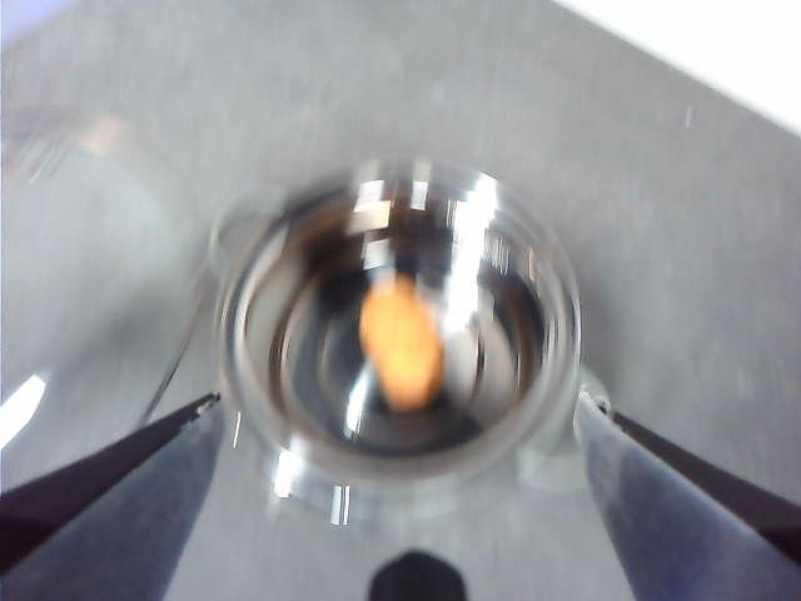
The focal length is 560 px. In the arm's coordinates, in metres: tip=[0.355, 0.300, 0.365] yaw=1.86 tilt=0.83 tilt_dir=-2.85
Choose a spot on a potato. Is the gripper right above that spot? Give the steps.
Potato: pixel (401, 342)
Where the gripper would land: (408, 525)
Error right in the image ≈ -0.007 m
Error up in the image ≈ 0.124 m
Image right, in the arm's axes = (cos(yaw), sin(yaw)) = (cos(1.86), sin(1.86)) = (-0.285, 0.958)
Image up, in the arm's axes = (-sin(yaw), cos(yaw)) = (-0.958, -0.285)
Move = error right × image right + error up × image up = -0.007 × (-0.285, 0.958) + 0.124 × (-0.958, -0.285) = (-0.117, -0.042) m
New position = tip + move = (0.355, 0.300) + (-0.117, -0.042) = (0.238, 0.258) m
Distance to move = √((-0.117)² + (-0.042)²) = 0.124 m
Lined up (within 0.02 m)? 0.124 ≥ 0.02, so no
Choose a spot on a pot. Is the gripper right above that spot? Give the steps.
Pot: pixel (551, 314)
Where the gripper would land: (408, 525)
Error right in the image ≈ 0.093 m
Error up in the image ≈ 0.119 m
Image right, in the arm's axes = (cos(yaw), sin(yaw)) = (cos(1.86), sin(1.86)) = (-0.285, 0.958)
Image up, in the arm's axes = (-sin(yaw), cos(yaw)) = (-0.958, -0.285)
Move = error right × image right + error up × image up = 0.093 × (-0.285, 0.958) + 0.119 × (-0.958, -0.285) = (-0.141, 0.055) m
New position = tip + move = (0.355, 0.300) + (-0.141, 0.055) = (0.214, 0.355) m
Distance to move = √((-0.141)² + 0.055²) = 0.151 m
Lined up (within 0.02 m)? 0.151 ≥ 0.02, so no
